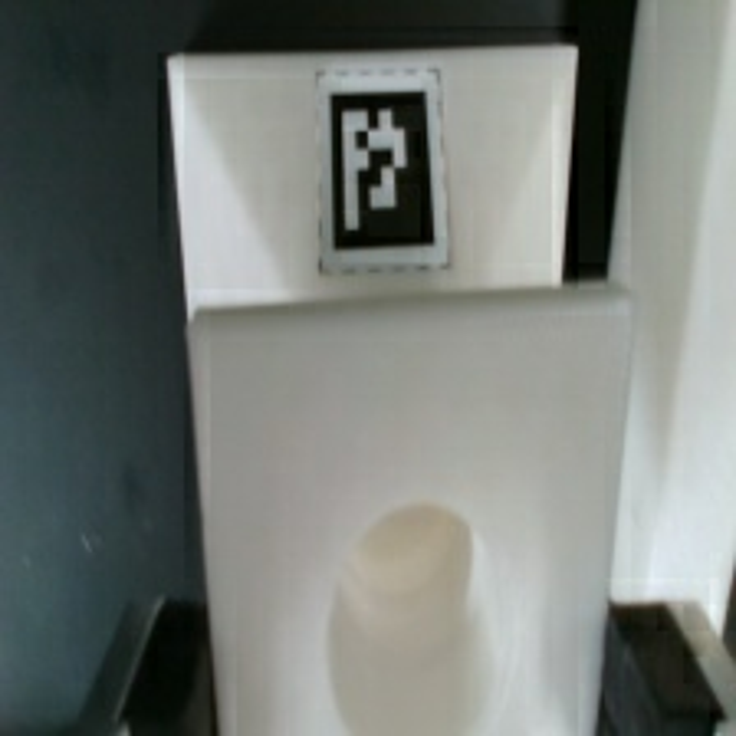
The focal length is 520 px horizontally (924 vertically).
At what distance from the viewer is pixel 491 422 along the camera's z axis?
0.07 metres

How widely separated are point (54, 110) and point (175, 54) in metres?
0.03

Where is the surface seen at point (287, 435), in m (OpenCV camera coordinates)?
(-0.011, 0.005, 0.066)

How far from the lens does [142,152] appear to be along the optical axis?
0.12 metres

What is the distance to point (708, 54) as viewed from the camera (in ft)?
0.32

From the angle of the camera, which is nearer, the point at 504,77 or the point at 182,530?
the point at 504,77

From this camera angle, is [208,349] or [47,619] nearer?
[208,349]

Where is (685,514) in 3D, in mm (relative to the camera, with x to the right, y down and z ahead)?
(68, 19, 114)

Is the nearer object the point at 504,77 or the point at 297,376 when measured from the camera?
the point at 297,376

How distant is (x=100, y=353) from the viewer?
0.414 feet

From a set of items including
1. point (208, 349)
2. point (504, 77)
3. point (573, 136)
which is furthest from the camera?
point (573, 136)

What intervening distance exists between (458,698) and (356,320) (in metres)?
0.04

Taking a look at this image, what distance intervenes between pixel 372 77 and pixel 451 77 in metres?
0.01

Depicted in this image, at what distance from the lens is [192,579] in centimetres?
14.1

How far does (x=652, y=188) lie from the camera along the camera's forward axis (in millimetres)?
115

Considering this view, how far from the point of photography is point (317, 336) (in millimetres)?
64

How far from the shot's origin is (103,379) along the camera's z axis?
0.13 m

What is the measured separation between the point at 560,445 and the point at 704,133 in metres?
0.06

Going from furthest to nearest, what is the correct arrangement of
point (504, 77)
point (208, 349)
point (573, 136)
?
point (573, 136)
point (504, 77)
point (208, 349)

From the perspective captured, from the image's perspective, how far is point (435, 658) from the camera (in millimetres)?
79

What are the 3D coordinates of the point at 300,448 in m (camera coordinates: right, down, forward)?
(-0.009, 0.006, 0.066)
